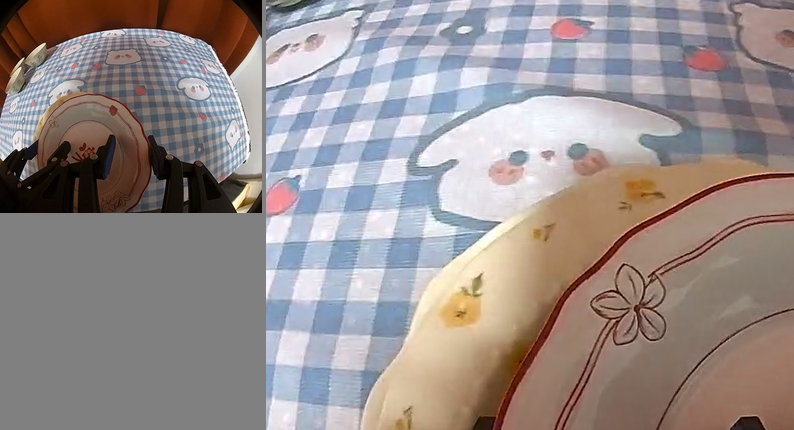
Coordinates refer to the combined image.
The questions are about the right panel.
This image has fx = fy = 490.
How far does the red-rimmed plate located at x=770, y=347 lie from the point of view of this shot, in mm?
That's 122 mm.
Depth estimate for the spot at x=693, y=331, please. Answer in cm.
It's roughly 12.2 cm from the lens.
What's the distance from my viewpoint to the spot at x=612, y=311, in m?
That's 0.117 m.
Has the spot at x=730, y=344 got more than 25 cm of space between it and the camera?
no
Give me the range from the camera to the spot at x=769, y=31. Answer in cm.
That's 26.5 cm.
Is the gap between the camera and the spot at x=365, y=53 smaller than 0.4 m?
yes
